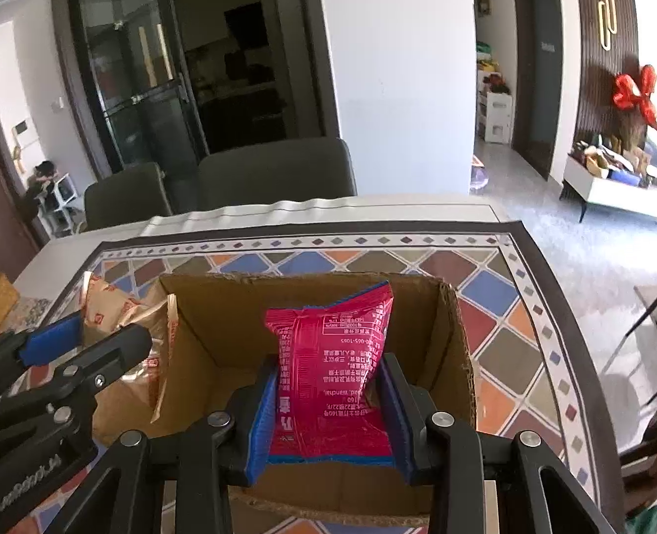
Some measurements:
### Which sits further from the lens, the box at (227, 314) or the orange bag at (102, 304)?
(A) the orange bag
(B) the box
(B)

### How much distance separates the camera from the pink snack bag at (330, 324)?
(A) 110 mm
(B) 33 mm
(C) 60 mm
(A)

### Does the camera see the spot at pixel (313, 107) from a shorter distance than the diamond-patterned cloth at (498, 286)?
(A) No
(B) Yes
(A)

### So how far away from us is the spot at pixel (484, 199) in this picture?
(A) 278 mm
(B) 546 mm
(B)

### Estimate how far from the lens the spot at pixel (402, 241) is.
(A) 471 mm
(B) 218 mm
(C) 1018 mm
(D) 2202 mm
(A)

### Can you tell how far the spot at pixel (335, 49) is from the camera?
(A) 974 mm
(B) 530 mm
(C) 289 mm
(A)

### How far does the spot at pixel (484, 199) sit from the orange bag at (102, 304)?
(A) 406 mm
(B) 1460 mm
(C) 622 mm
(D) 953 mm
(C)

